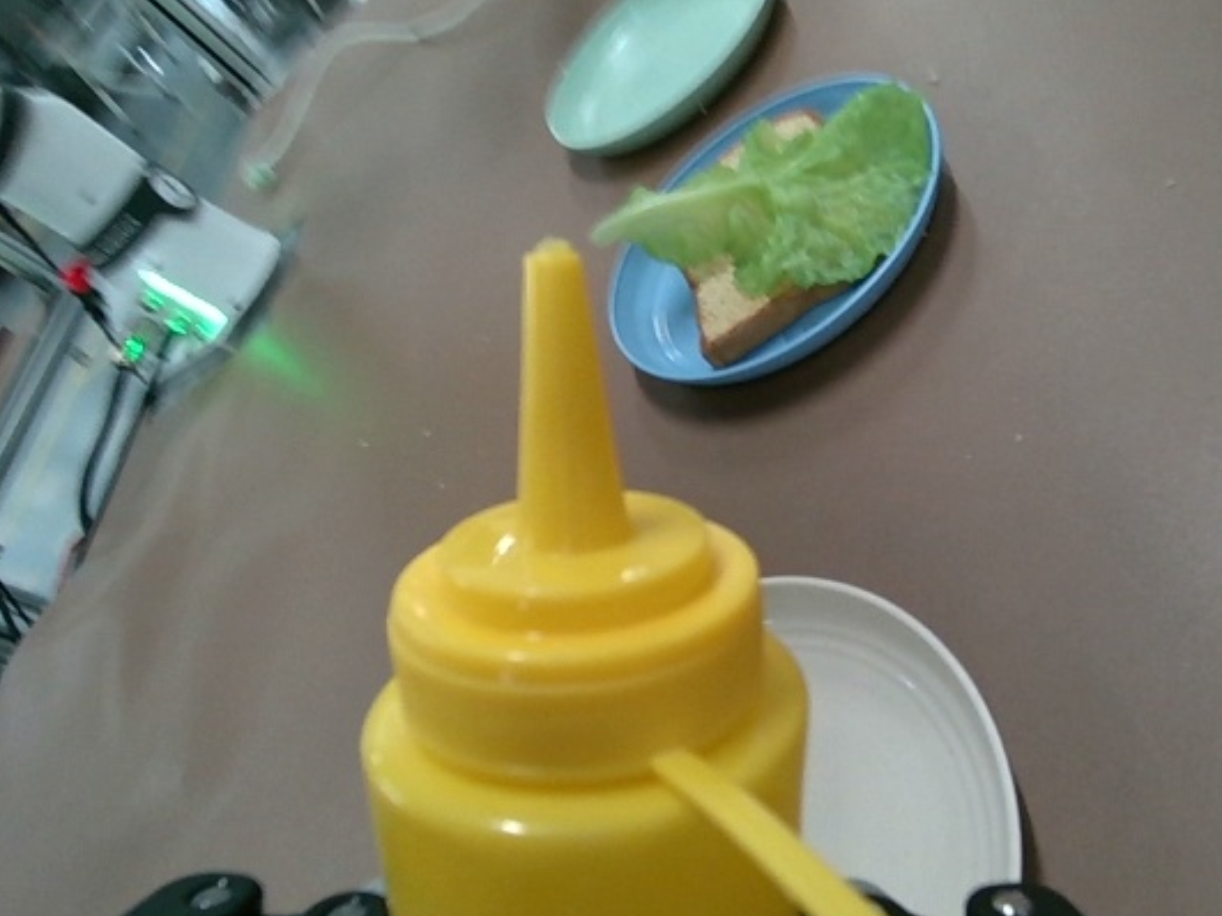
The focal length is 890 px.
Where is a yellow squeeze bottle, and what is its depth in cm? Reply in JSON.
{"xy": [576, 829], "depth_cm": 8.2}
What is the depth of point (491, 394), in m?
0.591
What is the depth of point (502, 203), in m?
0.733
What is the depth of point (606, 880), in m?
0.082
